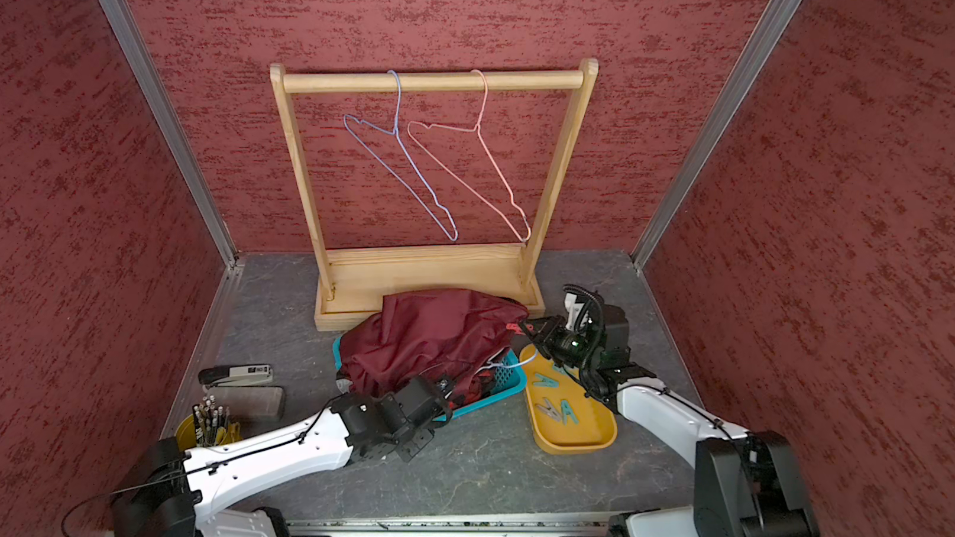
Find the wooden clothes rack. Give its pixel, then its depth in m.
(346, 280), 1.179 m
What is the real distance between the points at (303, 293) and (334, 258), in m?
0.13
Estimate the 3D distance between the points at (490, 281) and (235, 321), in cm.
67.7
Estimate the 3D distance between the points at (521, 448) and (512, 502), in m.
0.11
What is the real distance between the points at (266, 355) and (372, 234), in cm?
43.1
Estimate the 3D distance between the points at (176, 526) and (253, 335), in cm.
69.8
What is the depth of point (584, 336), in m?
0.72
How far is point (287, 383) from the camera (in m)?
0.97
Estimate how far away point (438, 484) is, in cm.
84.0
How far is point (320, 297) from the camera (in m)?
1.08
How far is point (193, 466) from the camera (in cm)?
43.7
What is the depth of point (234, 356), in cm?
102.8
